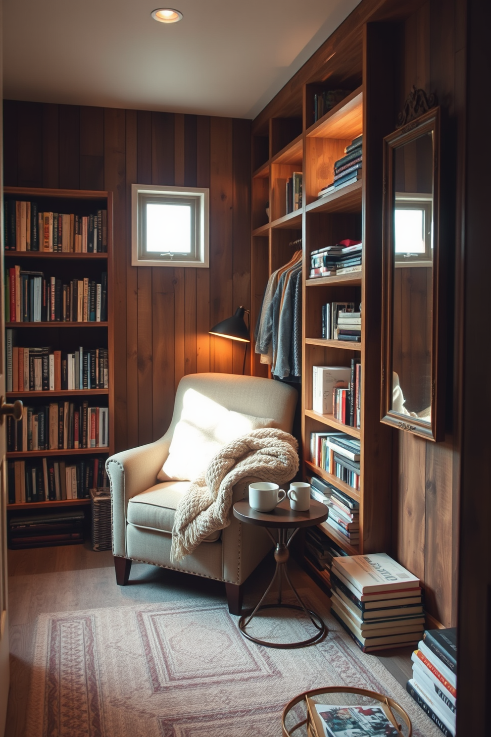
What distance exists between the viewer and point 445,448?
209cm

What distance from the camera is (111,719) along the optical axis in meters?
1.85

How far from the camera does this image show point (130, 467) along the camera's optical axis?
2.81 meters

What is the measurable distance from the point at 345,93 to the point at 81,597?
257cm

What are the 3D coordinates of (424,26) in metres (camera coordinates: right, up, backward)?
(0.64, 1.21, -2.15)

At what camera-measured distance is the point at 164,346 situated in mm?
3754

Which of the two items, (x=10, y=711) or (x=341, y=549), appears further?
(x=341, y=549)

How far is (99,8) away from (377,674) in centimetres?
273

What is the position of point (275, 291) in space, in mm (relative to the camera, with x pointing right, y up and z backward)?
(166, 426, -3355)

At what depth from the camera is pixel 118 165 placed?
143 inches

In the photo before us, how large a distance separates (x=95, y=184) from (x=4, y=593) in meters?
2.53

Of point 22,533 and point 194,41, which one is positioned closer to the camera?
point 194,41

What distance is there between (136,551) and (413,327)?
1575 millimetres

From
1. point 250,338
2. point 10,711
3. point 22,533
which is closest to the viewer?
point 10,711

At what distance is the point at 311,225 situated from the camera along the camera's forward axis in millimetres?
2955

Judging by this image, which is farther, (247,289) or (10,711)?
(247,289)

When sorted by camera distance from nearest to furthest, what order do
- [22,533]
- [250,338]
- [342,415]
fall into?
1. [342,415]
2. [22,533]
3. [250,338]

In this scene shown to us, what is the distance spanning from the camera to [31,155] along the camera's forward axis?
3.50 metres

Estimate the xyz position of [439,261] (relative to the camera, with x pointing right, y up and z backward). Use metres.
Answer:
(0.63, 0.35, -1.97)

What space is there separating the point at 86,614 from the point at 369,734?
1.34 meters

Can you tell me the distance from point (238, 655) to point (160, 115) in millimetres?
3012

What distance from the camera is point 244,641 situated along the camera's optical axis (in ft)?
7.58

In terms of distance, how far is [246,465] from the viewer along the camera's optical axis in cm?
255
